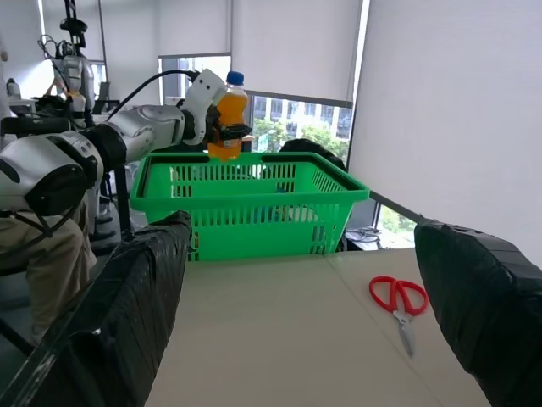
| greater camera distance (the point at (x=37, y=195), the orange-drink bottle seen at (x=226, y=108)) | the orange-drink bottle seen at (x=226, y=108) |
| greater camera distance (the point at (x=483, y=115), the point at (x=208, y=232)) | the point at (x=483, y=115) |
| greater camera distance (the green basket seen at (x=246, y=204), the point at (x=129, y=242)) | the green basket seen at (x=246, y=204) |
| greater camera distance (the point at (x=505, y=260), the point at (x=88, y=133)) | the point at (x=88, y=133) |
| the point at (x=494, y=238) depth value | 75 mm |
| Euclidean the orange-drink bottle seen at (x=226, y=108)–the green basket seen at (x=246, y=204) | 143 mm |
| straight-line distance the point at (x=37, y=195) to the point at (x=494, y=238) | 356 mm |
